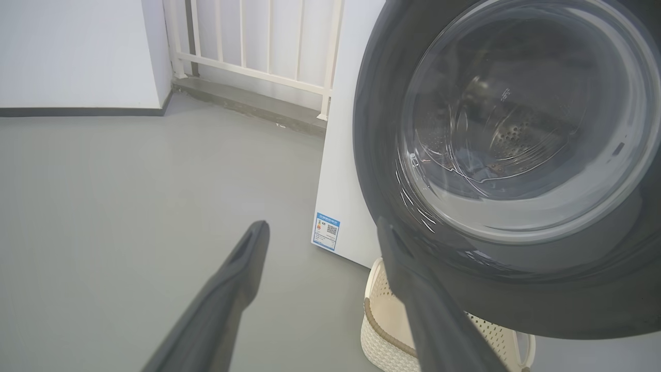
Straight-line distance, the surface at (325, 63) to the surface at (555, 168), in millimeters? Around 1077 millimeters.
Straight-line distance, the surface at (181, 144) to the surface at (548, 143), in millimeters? Around 1167 millimeters.
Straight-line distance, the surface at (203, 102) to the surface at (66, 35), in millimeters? Around 623 millimeters.
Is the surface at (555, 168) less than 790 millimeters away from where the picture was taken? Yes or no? yes
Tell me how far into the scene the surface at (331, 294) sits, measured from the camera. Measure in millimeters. About 620 millimeters.
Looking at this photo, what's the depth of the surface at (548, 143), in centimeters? The surface at (548, 143) sits about 42.3 centimeters away.
